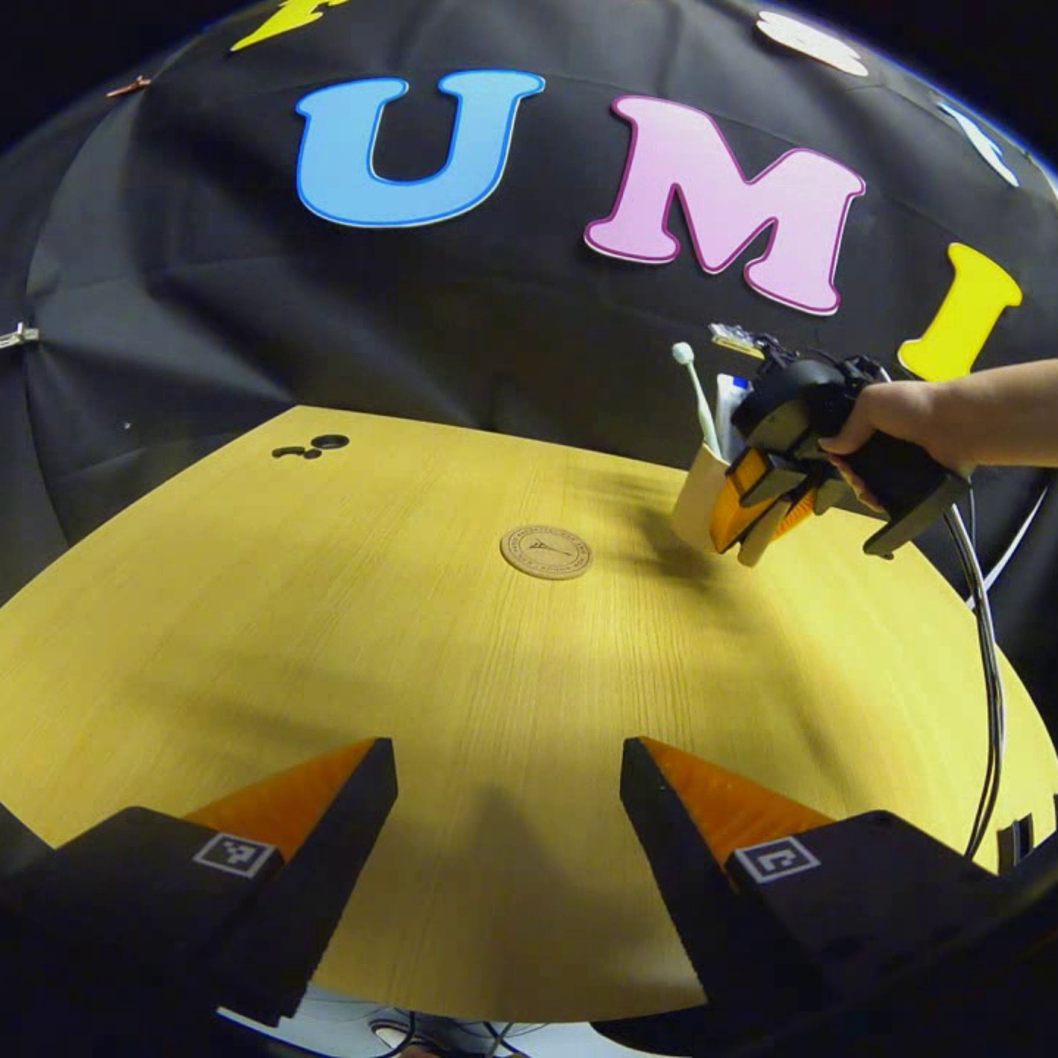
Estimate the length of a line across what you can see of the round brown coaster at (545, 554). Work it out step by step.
Physical size ≈ 9.1 cm
Edge pixels: (501, 552), (592, 552)
Apparent size = 592 − 501 = 91 px
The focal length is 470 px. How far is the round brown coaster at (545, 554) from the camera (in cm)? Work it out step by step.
Distance = focal length × physical size / apparent size = 470 × 9.1 / 91 = 47.0 cm
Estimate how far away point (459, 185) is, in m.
0.414
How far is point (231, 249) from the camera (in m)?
0.459
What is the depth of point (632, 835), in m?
0.208
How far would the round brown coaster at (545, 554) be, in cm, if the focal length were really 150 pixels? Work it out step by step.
Distance = focal length × physical size / apparent size = 150 × 9.1 / 91 = 15.0 cm
